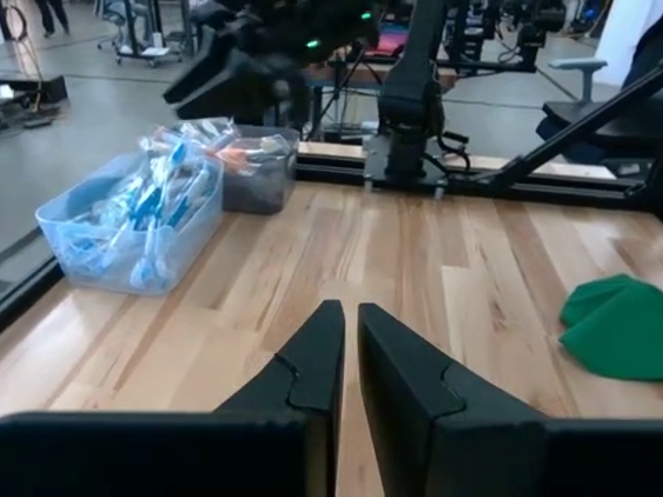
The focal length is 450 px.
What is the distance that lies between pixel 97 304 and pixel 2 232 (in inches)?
87.92

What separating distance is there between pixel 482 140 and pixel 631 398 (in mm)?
3075

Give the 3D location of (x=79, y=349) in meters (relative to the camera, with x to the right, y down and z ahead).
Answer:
(-0.223, 0.090, 0.383)

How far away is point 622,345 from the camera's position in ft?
1.336

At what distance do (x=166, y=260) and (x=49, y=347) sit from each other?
13.2 cm

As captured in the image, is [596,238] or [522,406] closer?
[522,406]

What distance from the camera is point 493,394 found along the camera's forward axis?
0.212 ft

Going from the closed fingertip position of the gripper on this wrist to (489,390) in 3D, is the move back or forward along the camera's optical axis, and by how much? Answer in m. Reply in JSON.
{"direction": "back", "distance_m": 0.044}

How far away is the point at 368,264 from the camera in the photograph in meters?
0.523

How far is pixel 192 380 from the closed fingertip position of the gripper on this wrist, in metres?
0.295

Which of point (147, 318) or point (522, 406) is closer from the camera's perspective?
point (522, 406)

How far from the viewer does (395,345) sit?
8.1cm

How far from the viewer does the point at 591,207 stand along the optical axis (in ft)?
2.225

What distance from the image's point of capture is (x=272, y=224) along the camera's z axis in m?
0.595

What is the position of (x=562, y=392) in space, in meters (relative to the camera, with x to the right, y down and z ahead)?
(0.190, 0.119, 0.374)

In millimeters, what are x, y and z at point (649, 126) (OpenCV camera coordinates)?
(1331, -512, 1924)

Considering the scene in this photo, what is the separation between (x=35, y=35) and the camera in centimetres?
509.9

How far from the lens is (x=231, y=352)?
39.2 cm

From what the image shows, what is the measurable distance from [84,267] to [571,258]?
553mm

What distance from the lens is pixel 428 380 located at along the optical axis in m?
0.069

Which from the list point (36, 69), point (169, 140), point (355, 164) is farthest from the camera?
point (36, 69)

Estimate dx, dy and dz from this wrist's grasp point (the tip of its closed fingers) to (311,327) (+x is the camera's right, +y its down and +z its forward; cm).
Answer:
(-0.9, -0.4, -1.9)

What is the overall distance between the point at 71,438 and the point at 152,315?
0.425 m

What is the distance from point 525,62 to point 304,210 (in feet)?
4.889

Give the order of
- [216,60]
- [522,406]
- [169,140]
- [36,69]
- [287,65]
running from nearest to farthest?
[522,406] < [287,65] < [216,60] < [169,140] < [36,69]

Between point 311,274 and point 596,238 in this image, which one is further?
point 596,238

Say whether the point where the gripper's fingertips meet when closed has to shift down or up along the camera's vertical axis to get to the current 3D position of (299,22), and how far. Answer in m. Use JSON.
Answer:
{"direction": "up", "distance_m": 0.216}
